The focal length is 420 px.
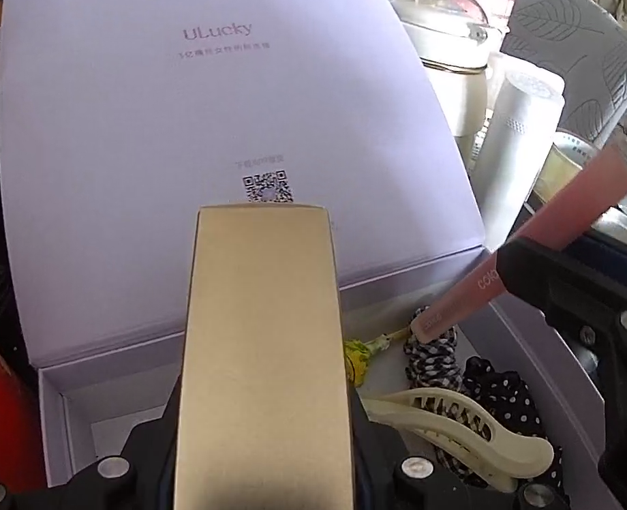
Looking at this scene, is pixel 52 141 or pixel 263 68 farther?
pixel 263 68

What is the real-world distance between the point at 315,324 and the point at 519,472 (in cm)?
12.7

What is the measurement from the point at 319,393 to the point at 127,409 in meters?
0.131

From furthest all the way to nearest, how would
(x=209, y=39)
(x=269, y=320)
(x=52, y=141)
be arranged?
1. (x=209, y=39)
2. (x=52, y=141)
3. (x=269, y=320)

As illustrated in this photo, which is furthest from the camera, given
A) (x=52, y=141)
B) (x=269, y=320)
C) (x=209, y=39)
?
(x=209, y=39)

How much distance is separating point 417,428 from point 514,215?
16.9 cm

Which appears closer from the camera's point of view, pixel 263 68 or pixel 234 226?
pixel 234 226

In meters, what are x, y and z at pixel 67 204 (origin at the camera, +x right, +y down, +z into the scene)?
(-0.096, -0.021, 0.143)

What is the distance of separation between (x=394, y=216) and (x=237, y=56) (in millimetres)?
104

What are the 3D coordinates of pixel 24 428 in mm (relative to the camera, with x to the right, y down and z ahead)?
(-104, 63, 116)

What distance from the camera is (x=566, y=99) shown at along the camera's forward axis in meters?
0.475

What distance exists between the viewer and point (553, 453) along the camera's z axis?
5.68 inches

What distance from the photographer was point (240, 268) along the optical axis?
0.098 meters

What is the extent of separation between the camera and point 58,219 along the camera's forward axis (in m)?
0.141

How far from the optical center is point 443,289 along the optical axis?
21.5 cm

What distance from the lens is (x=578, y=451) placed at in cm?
15.8

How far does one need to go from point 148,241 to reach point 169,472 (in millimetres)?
100

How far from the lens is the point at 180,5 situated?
0.176 metres

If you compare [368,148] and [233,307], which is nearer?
[233,307]

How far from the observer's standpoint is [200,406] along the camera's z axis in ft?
0.255

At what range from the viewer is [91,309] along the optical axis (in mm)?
140

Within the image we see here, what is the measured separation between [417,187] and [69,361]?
170 millimetres

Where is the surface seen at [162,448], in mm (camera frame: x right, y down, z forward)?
(-31, 40, 76)
